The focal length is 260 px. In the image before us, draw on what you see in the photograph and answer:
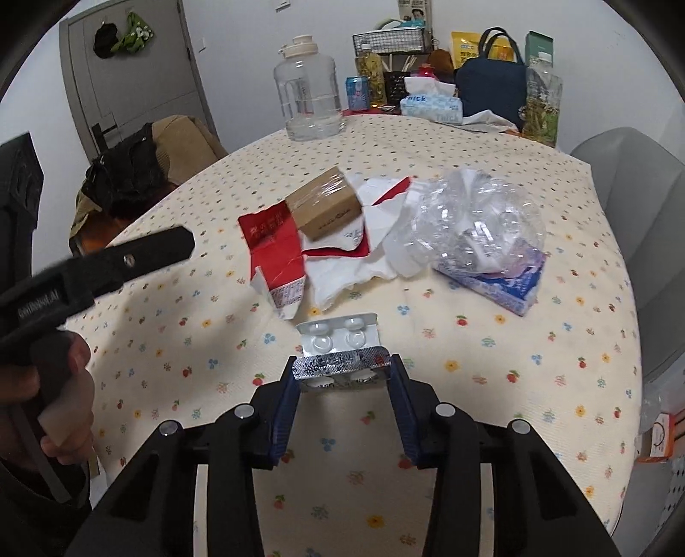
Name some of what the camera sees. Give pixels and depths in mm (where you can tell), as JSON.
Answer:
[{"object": "flattened blue-and-white pack", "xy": [509, 287], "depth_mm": 138}, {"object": "clear bubble tray", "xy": [338, 336]}, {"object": "small brown cardboard box", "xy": [325, 205], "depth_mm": 170}, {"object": "grey door", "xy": [128, 64]}, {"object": "silver blister pack", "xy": [340, 362], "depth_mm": 114}]

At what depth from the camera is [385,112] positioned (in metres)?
0.587

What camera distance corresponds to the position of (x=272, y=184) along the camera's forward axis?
315 mm

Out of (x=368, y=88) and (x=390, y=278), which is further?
(x=368, y=88)

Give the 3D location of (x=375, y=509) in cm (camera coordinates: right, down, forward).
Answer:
(1.5, 9.5, 8.7)

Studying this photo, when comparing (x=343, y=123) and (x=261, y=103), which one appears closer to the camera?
(x=343, y=123)

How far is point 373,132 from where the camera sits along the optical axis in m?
0.436

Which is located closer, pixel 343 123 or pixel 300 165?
pixel 300 165

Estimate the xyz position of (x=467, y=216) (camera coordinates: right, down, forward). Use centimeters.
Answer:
(7.3, -4.5, 13.7)

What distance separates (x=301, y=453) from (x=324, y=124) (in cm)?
50.9

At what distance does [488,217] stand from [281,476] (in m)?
0.189

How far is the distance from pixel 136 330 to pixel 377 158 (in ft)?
1.149

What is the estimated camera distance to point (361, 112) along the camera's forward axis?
0.619 metres

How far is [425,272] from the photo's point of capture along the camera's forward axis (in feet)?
0.579

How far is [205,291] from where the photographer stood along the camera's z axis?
195 millimetres

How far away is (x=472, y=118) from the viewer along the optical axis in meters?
0.457

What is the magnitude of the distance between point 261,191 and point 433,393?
308 millimetres

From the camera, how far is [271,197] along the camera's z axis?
28.8 cm
